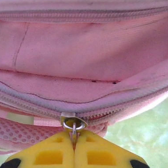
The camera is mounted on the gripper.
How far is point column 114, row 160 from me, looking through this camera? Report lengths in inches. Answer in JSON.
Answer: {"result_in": 2.6}
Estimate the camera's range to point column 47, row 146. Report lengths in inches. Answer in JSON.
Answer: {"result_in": 2.9}
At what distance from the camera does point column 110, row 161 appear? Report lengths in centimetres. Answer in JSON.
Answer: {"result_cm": 7.0}
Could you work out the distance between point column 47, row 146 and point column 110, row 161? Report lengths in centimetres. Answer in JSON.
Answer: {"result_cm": 2.6}
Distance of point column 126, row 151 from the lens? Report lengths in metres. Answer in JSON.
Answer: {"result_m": 0.071}
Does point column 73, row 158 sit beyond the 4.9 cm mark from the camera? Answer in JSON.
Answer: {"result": true}
